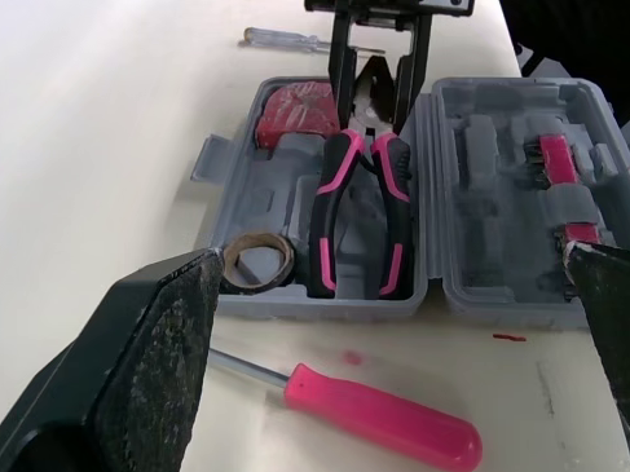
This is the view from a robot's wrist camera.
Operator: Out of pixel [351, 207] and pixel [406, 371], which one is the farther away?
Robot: pixel [351, 207]
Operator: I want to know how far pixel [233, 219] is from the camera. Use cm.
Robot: 29.8 cm
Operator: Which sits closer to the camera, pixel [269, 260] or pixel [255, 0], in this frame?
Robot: pixel [269, 260]
